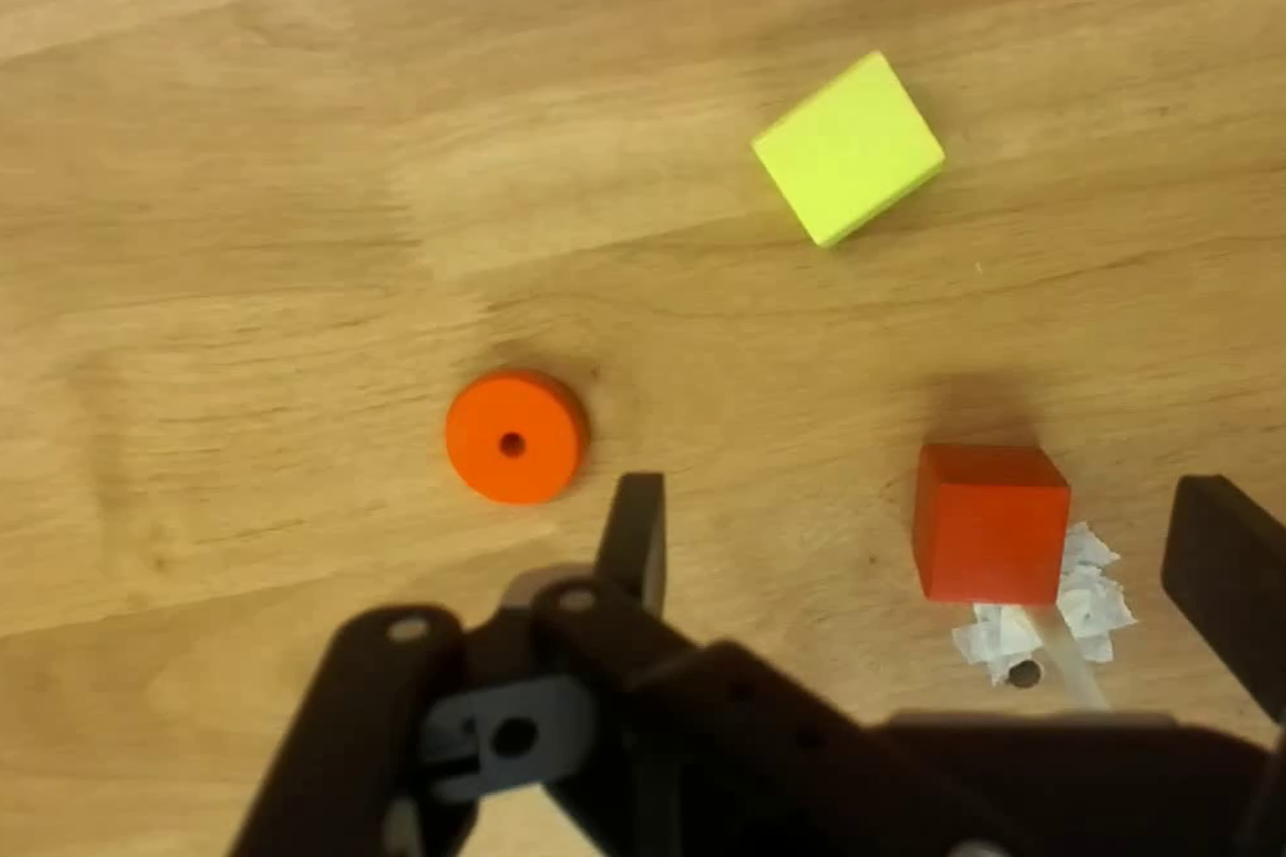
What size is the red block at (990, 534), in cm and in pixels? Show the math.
True span ≈ 3.9 cm
Endpoints: (987, 601), (994, 447)
Apparent span = sqrt((994 - 987)^2 + (601 - 447)^2) = 154 px
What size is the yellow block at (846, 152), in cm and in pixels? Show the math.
True span ≈ 3.3 cm
Endpoints: (785, 195), (912, 107)
Apparent span = sqrt((912 - 785)^2 + (195 - 107)^2) = 155 px
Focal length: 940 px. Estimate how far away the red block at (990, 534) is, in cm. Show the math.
Depth = focal length * true span / apparent span = 940 * 3.9 / 154 = 23.8 cm
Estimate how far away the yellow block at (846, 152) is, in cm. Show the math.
Depth = focal length * true span / apparent span = 940 * 3.3 / 155 = 20.0 cm
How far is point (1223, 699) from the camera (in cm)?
27.0
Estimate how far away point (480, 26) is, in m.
0.23
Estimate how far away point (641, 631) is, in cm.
10.8
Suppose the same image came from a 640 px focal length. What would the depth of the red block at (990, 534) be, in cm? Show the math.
Depth = focal length * true span / apparent span = 640 * 3.9 / 154 = 16.2 cm
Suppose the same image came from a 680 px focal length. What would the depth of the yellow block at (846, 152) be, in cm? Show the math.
Depth = focal length * true span / apparent span = 680 * 3.3 / 155 = 14.5 cm
